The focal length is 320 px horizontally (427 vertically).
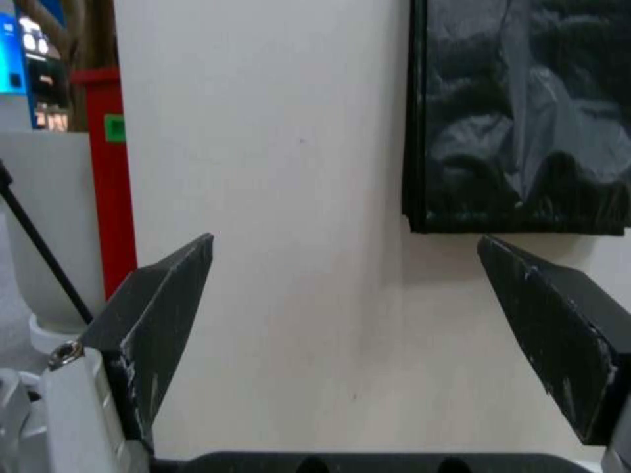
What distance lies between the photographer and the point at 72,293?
0.74m

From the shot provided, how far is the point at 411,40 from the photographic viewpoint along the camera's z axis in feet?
1.36

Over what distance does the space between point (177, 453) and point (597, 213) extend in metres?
0.71

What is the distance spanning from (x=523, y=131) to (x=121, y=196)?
0.70 meters

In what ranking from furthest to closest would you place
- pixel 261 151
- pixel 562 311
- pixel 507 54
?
pixel 261 151 → pixel 507 54 → pixel 562 311

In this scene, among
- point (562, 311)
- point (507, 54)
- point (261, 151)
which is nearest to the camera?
point (562, 311)

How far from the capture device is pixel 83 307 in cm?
76.4

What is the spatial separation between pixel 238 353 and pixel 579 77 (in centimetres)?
56.5

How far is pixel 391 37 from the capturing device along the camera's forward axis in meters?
0.45

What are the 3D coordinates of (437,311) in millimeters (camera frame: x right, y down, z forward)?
(193, 91, 517)

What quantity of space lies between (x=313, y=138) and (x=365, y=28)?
0.13 metres

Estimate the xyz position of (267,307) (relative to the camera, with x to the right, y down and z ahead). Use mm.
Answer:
(-82, 88, 526)

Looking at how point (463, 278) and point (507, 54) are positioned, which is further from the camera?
point (463, 278)

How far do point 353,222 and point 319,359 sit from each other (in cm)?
18.3

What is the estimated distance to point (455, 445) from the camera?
560 millimetres

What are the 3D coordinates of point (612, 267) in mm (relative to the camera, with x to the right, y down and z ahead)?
(458, 37, 496)

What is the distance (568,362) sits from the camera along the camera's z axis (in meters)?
0.08

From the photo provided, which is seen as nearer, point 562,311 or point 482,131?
point 562,311

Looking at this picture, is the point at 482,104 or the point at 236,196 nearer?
the point at 482,104

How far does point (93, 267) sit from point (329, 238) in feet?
2.03

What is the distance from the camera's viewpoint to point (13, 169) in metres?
0.70

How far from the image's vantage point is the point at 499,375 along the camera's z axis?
1.750ft

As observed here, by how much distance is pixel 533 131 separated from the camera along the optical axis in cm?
39.7
